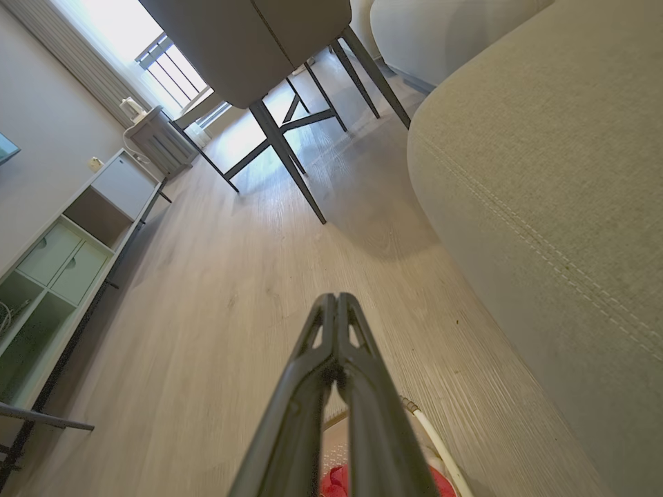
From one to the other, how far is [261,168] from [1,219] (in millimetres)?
1443

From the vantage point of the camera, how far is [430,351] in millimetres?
593

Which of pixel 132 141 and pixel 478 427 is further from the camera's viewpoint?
pixel 132 141

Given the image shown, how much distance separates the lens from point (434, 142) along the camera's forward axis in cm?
39.5

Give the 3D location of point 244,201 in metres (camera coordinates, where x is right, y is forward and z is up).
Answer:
(-0.425, 1.678, 0.234)

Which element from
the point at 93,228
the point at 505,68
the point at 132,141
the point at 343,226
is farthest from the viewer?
the point at 132,141

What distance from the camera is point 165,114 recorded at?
301.1 centimetres

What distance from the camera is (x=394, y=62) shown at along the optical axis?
1337 mm

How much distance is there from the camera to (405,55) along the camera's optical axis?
1.135 meters

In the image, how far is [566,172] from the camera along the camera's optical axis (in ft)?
0.796

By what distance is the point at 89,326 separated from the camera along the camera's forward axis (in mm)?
1862

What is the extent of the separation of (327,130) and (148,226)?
174.4 centimetres

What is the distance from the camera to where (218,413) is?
81.2cm

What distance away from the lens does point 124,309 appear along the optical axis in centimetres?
168.5

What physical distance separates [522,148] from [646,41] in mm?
122

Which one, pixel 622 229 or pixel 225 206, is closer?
pixel 622 229

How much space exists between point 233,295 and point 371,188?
1.866ft

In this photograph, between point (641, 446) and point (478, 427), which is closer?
point (641, 446)

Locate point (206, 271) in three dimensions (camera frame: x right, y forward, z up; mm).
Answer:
(-509, 1390, -93)

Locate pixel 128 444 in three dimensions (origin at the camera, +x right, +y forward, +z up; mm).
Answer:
(-568, 947, -548)

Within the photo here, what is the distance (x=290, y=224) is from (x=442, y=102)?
2.804 ft

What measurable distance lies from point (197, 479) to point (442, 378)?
568 mm

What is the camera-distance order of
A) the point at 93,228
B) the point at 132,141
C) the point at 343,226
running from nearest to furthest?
the point at 343,226, the point at 93,228, the point at 132,141
